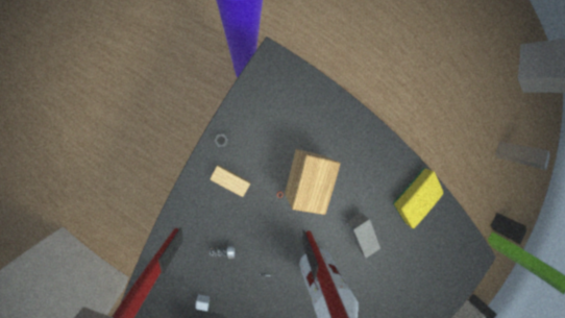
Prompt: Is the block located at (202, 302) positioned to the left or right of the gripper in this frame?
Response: left

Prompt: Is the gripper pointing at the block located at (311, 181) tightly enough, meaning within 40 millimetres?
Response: No

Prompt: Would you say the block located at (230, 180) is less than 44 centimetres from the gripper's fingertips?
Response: Yes

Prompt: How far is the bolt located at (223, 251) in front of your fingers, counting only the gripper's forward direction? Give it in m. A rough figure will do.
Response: 0.21

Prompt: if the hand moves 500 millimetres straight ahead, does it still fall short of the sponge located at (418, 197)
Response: No

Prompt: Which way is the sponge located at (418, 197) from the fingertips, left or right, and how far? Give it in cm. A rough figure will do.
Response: 32 right

